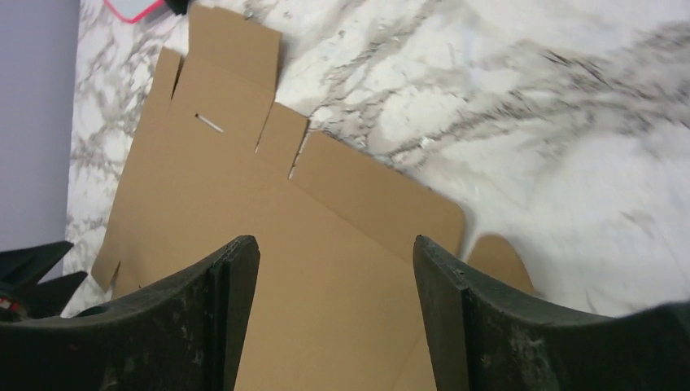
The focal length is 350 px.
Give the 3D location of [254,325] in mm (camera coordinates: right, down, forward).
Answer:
(-95, 130, 359)

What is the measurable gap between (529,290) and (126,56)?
648mm

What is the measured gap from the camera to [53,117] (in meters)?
0.699

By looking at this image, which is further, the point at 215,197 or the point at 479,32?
the point at 215,197

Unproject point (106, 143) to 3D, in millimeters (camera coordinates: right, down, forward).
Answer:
(-407, -91, 590)

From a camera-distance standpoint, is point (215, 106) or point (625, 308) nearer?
point (625, 308)

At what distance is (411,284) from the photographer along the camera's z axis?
0.873ft

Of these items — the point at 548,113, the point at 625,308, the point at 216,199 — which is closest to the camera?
the point at 625,308

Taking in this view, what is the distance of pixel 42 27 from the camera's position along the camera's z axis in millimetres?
689

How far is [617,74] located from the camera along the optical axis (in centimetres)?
20.2

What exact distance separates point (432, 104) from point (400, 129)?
30mm

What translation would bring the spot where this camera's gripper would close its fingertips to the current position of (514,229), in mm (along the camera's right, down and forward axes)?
(114, 2, 80)

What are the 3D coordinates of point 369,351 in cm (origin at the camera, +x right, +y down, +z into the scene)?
(1.8, 12.4, 28.3)

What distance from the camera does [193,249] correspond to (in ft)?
1.401

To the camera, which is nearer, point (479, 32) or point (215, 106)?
point (479, 32)

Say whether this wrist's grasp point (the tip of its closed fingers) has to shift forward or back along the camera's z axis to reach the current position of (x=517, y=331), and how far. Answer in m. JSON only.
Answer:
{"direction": "back", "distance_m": 0.093}

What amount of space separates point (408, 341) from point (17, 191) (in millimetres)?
782

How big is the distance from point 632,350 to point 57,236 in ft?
2.974

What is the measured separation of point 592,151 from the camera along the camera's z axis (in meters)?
0.207

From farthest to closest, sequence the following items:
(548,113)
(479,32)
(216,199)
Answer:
(216,199) > (479,32) > (548,113)

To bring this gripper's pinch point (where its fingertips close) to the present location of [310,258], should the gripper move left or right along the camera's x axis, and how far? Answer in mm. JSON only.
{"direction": "left", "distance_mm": 28}

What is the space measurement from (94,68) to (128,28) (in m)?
0.130

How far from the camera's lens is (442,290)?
0.330ft

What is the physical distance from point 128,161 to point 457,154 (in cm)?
50.6

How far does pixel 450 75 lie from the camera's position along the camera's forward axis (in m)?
0.259

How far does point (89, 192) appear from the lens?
0.621 m

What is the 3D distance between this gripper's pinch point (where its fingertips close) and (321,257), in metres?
0.171
